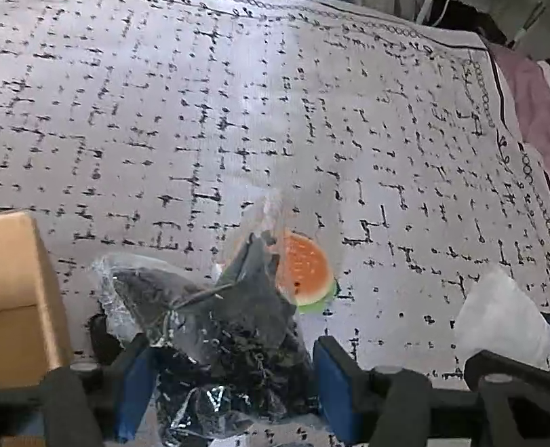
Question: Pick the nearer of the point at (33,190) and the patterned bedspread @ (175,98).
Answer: The point at (33,190).

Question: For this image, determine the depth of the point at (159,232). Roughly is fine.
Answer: 36 cm.

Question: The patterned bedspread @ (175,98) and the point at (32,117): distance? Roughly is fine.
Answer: 14 cm.

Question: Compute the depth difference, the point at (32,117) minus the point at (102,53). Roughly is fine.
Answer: -7 cm.

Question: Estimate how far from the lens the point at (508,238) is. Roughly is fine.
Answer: 45 cm.

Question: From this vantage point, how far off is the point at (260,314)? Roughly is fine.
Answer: 15 cm.

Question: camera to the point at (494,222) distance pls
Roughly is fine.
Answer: 45 cm.

